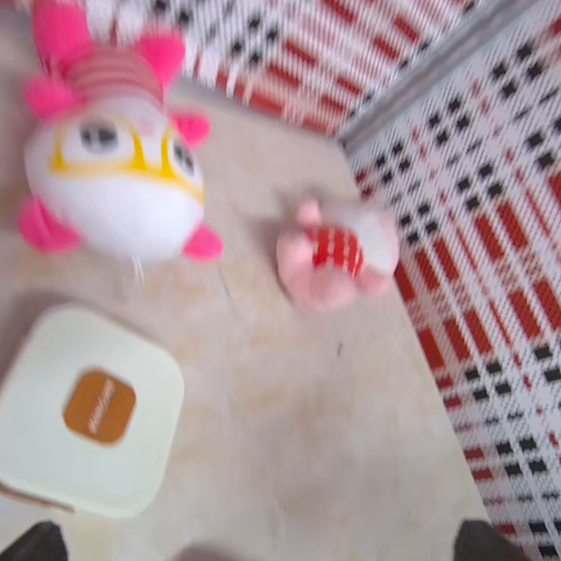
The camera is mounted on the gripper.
**Question:** Teleop here, how wide is the lid at column 79, row 428 so I can set the jaws?
**Answer:** Around 4.1 in across.

**Question:** Give me the range from the camera to the lid at column 79, row 428.
**Answer:** 9.5 in from the camera.

